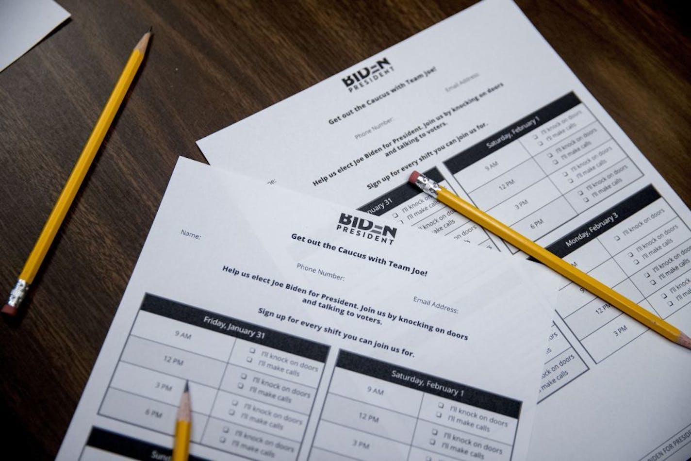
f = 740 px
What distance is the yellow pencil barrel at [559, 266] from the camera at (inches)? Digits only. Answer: 16.5
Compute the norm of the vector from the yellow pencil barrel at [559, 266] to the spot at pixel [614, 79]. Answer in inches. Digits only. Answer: 5.1
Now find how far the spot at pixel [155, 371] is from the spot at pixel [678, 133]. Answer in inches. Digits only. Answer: 13.2
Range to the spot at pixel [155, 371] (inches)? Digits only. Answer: 15.6
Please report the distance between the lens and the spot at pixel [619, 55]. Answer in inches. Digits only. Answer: 18.2
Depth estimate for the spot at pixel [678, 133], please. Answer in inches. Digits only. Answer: 17.8
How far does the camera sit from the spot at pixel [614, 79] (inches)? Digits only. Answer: 18.1
